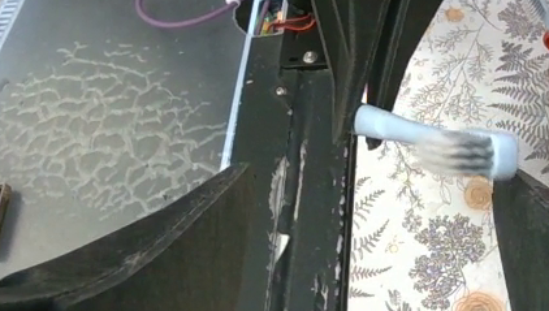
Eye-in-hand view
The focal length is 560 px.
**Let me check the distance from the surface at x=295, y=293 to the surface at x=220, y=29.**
13 inches

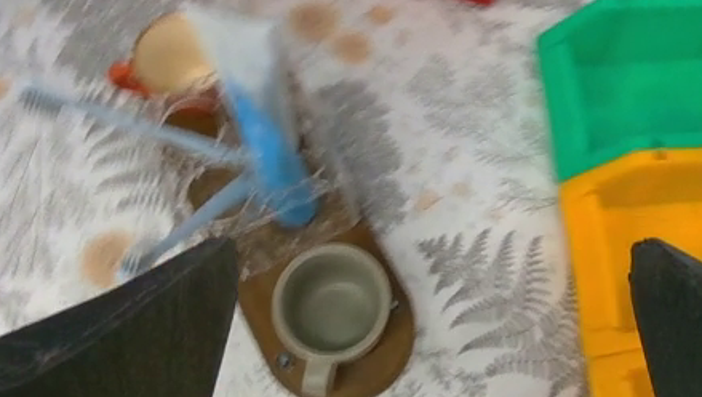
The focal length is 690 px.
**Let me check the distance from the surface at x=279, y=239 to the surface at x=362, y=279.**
3 inches

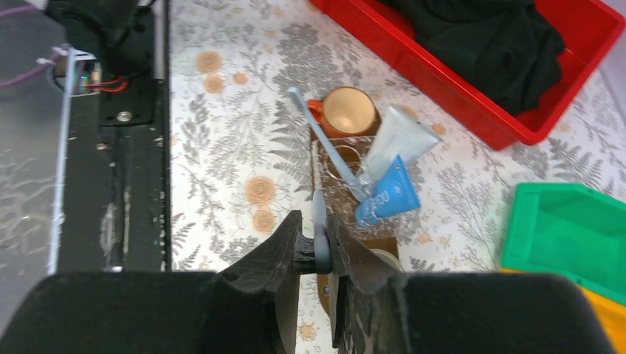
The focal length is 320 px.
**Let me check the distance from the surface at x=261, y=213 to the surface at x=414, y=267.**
8 inches

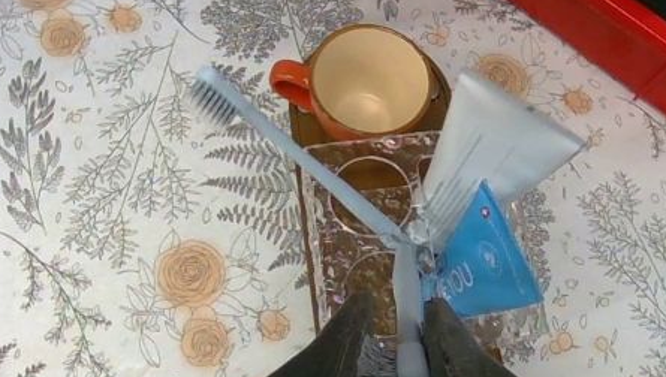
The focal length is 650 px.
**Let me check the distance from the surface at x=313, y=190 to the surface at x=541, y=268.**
7 inches

